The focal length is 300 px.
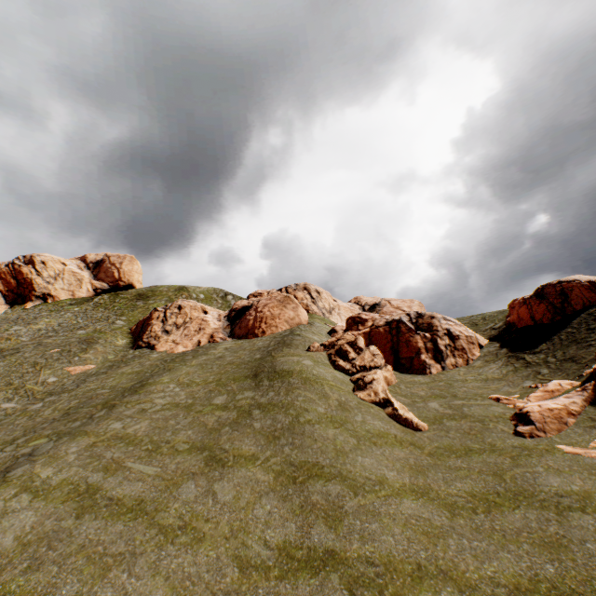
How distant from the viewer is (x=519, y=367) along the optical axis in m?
21.0

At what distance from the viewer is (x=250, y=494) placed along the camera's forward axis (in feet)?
35.4

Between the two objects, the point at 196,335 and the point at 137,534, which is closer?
the point at 137,534

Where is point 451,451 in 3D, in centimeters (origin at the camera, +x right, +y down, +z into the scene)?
(674, 674, 1312)

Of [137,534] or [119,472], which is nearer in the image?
[137,534]

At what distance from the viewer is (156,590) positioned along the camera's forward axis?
7.70m

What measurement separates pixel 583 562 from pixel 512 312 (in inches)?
1039

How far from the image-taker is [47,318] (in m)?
46.7

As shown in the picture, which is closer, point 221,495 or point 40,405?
point 221,495

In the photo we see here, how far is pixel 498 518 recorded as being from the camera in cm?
927

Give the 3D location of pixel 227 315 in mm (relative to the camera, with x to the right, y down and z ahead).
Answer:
(-9091, 2228, 38531)

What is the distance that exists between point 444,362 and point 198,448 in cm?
2039

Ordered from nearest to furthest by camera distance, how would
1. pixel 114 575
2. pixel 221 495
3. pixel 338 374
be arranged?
pixel 114 575, pixel 221 495, pixel 338 374

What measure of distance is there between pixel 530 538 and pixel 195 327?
34.0 m

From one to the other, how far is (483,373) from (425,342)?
4936mm

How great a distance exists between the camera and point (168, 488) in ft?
36.6

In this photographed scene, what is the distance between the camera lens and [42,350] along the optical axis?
3331 centimetres

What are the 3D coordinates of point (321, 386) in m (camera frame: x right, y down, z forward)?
(1.41, 5.26, 17.64)

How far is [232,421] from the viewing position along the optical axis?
15.1 m

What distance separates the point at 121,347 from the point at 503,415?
37.4 meters

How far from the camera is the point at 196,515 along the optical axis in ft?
32.8

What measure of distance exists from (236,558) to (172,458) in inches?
218

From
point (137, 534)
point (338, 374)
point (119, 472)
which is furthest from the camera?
point (338, 374)
